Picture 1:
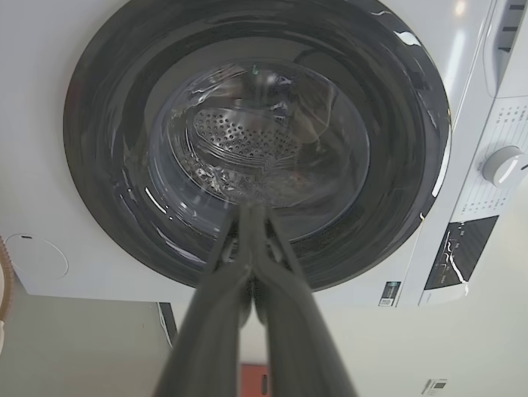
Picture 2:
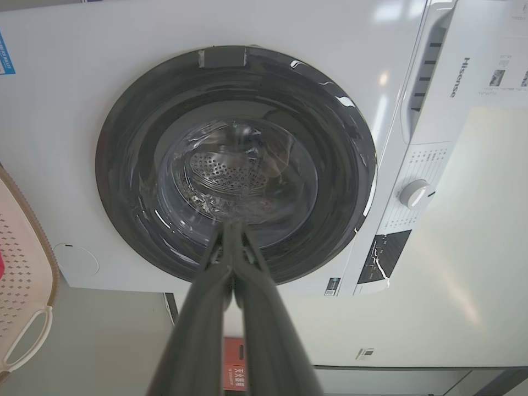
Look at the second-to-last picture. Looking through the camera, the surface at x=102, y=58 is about 41 centimetres away.
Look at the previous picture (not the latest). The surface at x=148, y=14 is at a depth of 37 centimetres.
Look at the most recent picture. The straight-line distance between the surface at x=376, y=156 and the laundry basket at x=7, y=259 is 67 centimetres.
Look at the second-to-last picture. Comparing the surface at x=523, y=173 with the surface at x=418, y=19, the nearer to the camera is the surface at x=418, y=19.
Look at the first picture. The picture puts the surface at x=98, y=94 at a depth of 44 centimetres.
